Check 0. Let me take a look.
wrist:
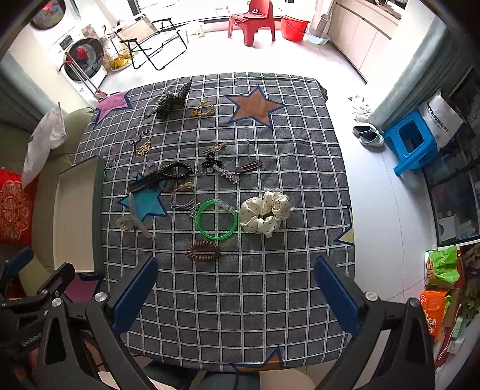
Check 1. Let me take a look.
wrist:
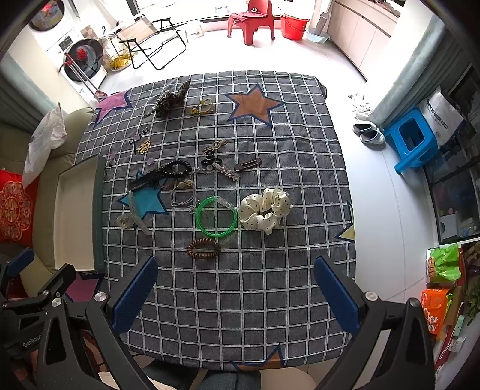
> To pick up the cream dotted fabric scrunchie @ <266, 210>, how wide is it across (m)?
0.086
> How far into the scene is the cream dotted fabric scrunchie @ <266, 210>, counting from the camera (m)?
0.330
